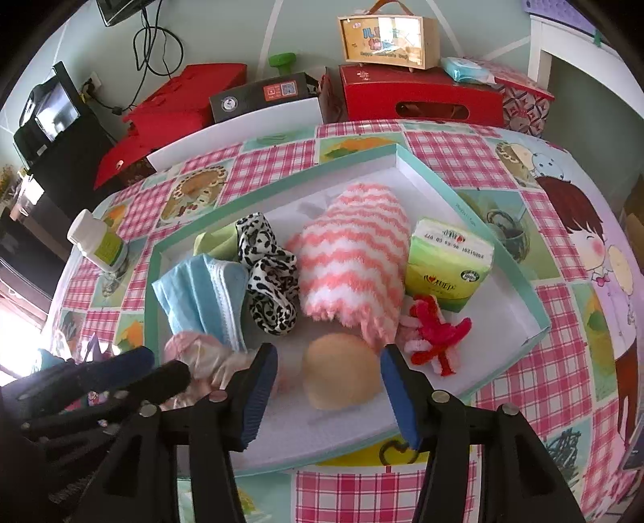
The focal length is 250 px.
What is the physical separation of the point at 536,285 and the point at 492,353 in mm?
84

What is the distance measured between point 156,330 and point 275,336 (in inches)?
4.70

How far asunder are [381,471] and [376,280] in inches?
4.94

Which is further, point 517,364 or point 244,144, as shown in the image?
point 244,144

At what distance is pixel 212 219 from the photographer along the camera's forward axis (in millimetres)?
232

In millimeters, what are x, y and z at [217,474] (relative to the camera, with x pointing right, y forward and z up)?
(-28, 45, -49)

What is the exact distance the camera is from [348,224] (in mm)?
163

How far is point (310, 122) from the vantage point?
37.0 centimetres

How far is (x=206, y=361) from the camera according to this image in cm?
13.1

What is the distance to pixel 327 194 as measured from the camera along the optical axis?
0.247m

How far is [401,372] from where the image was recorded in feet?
0.263

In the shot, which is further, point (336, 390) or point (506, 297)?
point (506, 297)

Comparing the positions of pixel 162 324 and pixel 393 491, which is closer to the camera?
pixel 393 491

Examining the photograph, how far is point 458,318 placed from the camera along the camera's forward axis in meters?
0.162

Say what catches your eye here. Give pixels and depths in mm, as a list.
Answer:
- tan sponge ball [342,374]: 119 mm
- leopard scrunchie [270,282]: 145 mm
- shallow teal-rimmed white box [535,306]: 130 mm
- blue face mask [201,294]: 154 mm
- green tissue pack [447,262]: 122 mm
- pink-and-white fuzzy roll [354,266]: 137 mm

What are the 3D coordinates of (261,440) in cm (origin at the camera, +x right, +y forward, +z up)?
(-4.6, 14.6, -11.1)

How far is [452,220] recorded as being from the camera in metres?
0.199

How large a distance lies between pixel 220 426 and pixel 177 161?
56.0cm
